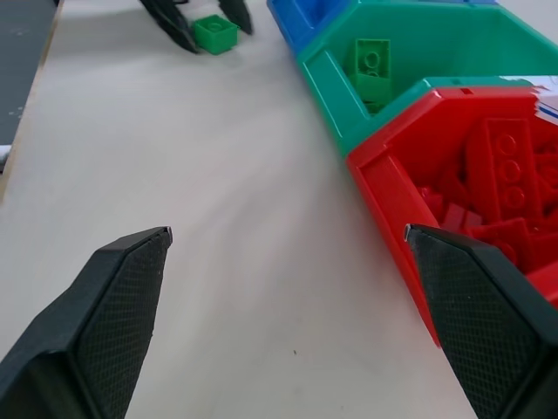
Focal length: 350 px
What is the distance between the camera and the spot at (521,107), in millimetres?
209 millimetres.

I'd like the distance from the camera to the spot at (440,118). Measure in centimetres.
19.7 centimetres.

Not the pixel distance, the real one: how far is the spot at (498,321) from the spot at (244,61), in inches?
12.8 inches.

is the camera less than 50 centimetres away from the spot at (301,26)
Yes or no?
Yes.

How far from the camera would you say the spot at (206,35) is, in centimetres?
31.8 centimetres.

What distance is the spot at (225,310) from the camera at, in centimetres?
18.0 centimetres.

